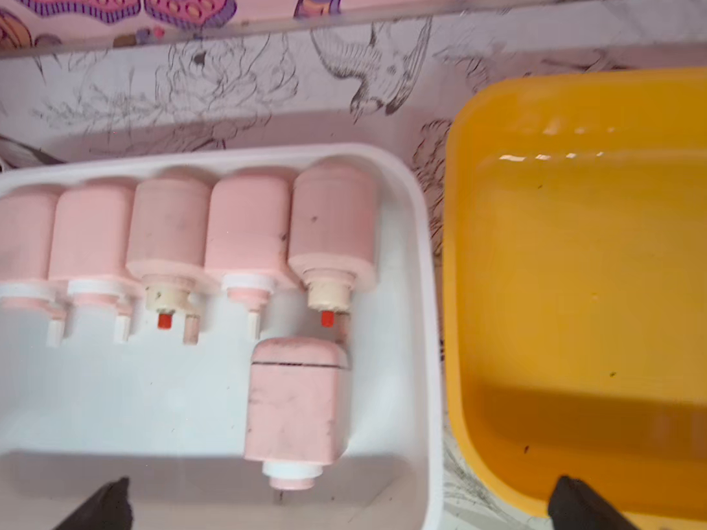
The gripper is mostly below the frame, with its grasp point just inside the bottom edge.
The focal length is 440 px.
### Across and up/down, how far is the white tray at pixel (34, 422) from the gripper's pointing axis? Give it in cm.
25.0cm left, then 17.9cm down

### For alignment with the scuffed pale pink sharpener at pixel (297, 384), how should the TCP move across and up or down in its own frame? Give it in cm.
2.8cm left, then 8.9cm down

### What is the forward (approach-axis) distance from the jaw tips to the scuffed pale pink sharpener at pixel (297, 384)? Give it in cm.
13.8cm

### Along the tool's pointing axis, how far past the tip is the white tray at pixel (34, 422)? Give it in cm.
19.6cm

